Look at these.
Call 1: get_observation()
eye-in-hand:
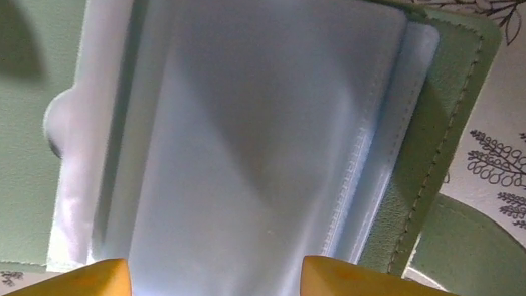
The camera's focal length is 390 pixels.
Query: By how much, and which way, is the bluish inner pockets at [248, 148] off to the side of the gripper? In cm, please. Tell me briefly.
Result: 0.8 cm to the right, approximately.
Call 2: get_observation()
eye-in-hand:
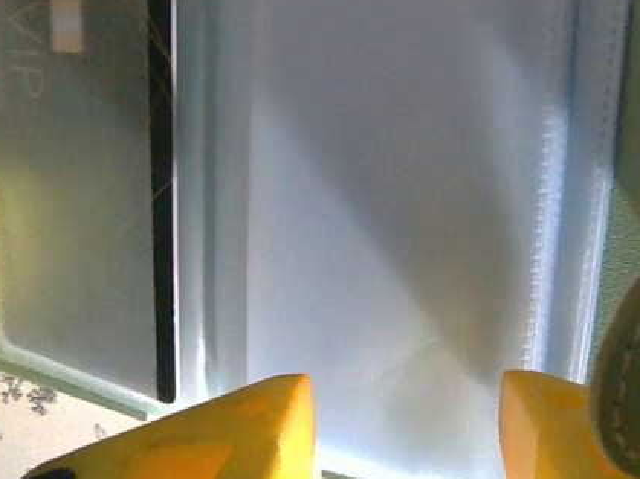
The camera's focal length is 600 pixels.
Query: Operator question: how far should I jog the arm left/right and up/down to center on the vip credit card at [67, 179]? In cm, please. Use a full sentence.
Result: 7.0 cm to the left and 1.9 cm up should do it.
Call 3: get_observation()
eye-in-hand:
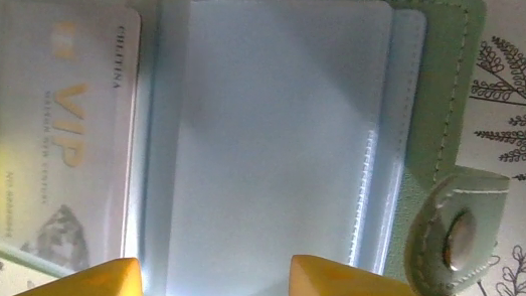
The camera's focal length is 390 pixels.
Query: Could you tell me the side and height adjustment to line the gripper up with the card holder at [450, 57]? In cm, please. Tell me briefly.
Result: Move 5.5 cm to the right and 4.8 cm up.
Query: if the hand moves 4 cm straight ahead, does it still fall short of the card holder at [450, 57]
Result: No
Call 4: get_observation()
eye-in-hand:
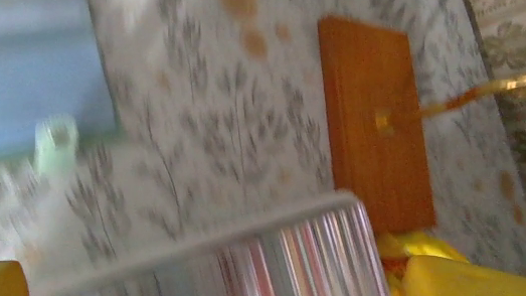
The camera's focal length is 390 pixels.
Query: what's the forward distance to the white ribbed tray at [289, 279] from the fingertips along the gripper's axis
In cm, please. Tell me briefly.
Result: 11.7 cm along the approach axis.
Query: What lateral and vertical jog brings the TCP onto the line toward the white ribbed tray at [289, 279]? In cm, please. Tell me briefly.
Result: Adjust 5.0 cm to the right and 12.4 cm down.
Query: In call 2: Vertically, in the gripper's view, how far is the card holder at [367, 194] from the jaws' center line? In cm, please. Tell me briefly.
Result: 2.7 cm up relative to the gripper axis.
